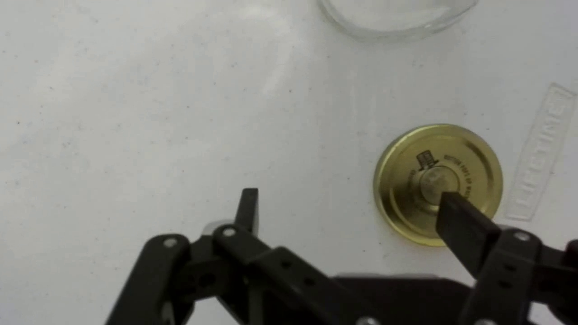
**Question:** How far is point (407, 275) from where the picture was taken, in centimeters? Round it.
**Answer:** Somewhere near 19 cm.

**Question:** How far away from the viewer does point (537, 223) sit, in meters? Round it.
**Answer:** Approximately 0.18 m.

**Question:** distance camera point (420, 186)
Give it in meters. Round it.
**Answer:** It's about 0.18 m away.

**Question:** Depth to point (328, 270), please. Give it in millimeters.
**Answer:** Point (328, 270) sits about 190 mm away.

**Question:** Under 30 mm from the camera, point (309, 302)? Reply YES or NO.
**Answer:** NO

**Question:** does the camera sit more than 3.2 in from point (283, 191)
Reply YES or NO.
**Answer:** YES

